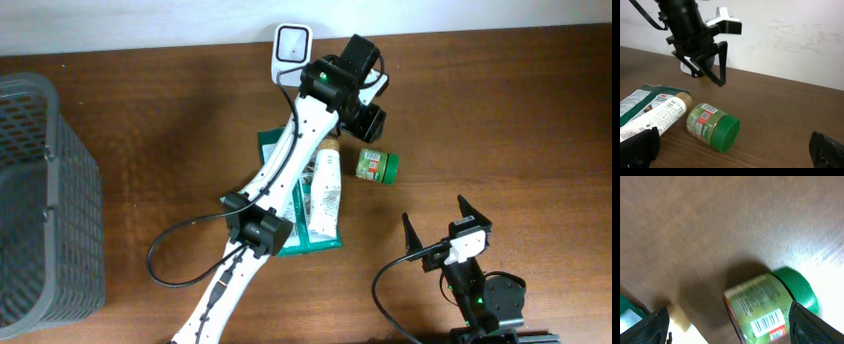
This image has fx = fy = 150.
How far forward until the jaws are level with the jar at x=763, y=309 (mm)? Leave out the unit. 36
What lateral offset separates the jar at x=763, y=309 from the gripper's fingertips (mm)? 36 to the right
